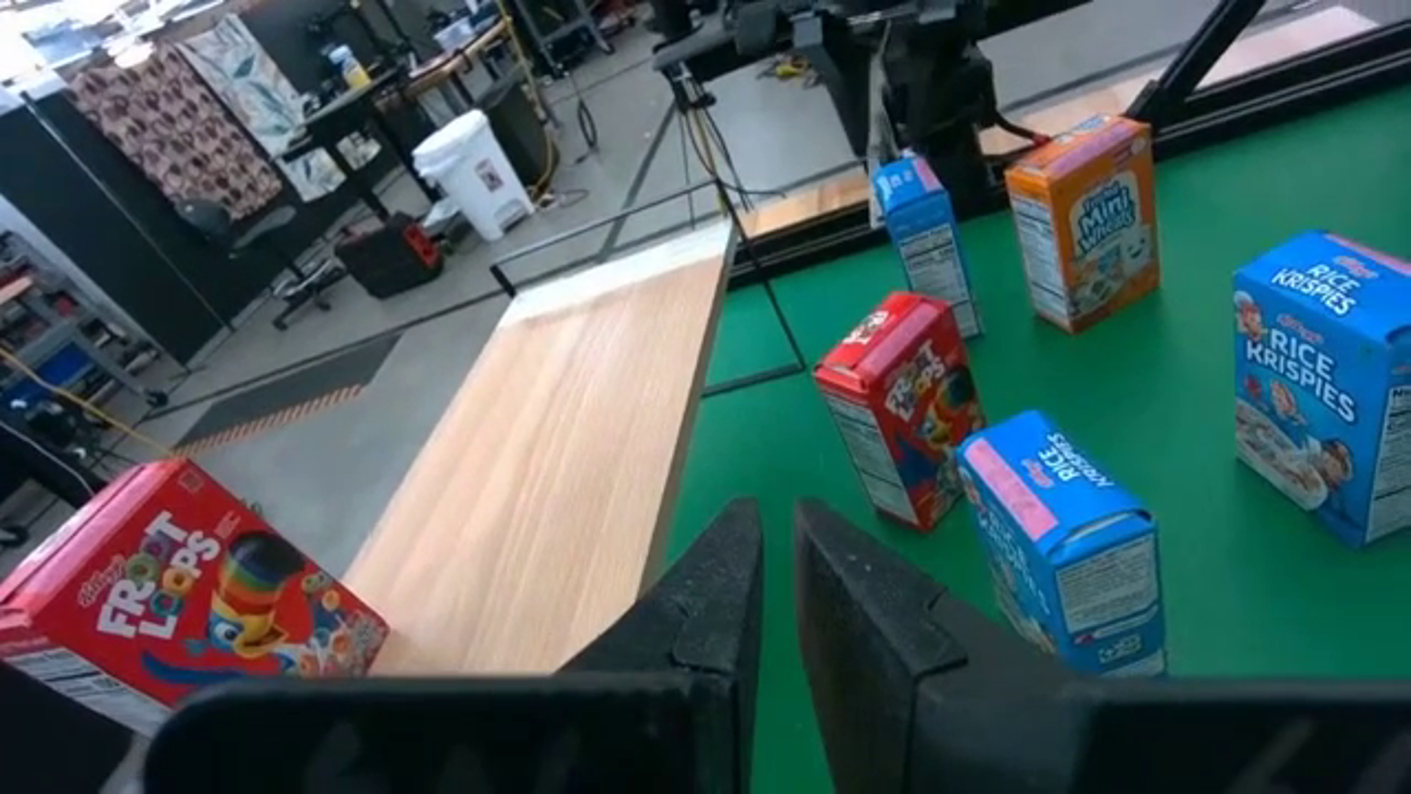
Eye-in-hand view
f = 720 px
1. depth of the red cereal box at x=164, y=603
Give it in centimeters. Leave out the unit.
25.3
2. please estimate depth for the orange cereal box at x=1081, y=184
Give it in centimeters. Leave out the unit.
43.4
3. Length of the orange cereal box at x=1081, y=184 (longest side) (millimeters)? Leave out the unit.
127
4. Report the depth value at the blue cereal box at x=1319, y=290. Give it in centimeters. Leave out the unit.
28.0
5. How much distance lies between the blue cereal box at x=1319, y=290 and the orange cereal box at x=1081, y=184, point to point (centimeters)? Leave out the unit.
17.9
